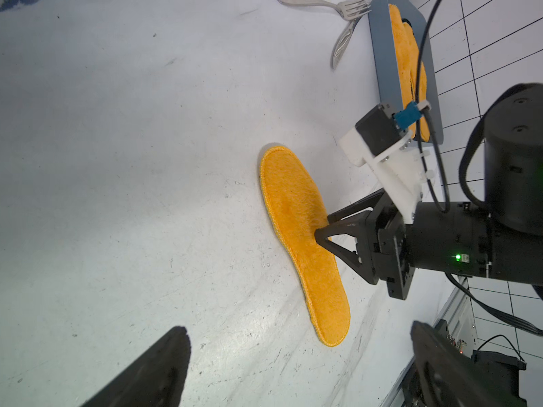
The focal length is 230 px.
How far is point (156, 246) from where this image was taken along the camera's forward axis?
0.615 feet

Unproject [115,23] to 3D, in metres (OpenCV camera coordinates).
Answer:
(-0.116, -0.127, 0.185)

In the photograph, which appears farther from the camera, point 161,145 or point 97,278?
point 161,145

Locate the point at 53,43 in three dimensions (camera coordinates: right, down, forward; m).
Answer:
(-0.141, -0.098, 0.165)

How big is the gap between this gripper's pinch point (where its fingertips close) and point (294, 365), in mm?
194

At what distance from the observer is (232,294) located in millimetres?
218

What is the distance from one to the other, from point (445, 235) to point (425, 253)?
2.1 cm

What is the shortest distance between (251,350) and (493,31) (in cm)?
73.0

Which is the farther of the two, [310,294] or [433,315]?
[433,315]

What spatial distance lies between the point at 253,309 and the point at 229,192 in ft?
0.362

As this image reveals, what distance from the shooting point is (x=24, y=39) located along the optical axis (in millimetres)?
158

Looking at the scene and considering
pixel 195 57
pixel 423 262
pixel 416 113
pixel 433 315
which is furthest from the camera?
pixel 433 315

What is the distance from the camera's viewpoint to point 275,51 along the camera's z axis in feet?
0.893

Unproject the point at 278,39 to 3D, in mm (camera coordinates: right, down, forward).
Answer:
(10, -185, 276)

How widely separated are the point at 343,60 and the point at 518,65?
0.415 metres

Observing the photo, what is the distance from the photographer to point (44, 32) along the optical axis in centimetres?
16.3

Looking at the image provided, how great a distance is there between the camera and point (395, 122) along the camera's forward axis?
16.2 centimetres

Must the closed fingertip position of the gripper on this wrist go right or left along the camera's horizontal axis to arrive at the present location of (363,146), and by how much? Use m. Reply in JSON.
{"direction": "right", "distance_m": 0.061}

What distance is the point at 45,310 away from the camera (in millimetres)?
152

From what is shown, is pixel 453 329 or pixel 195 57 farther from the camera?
pixel 453 329

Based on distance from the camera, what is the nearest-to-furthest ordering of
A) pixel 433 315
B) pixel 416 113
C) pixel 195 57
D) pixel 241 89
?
pixel 416 113
pixel 195 57
pixel 241 89
pixel 433 315

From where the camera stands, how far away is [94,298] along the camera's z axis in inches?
6.49

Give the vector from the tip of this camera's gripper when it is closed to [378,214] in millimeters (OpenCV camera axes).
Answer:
(83, -42, 93)

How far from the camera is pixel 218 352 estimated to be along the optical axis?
20.6 cm

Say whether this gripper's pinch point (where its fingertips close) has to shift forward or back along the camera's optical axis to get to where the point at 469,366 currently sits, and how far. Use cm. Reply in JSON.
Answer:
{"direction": "back", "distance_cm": 3.1}

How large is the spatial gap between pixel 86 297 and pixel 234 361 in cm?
12.8

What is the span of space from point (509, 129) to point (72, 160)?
10.59 inches
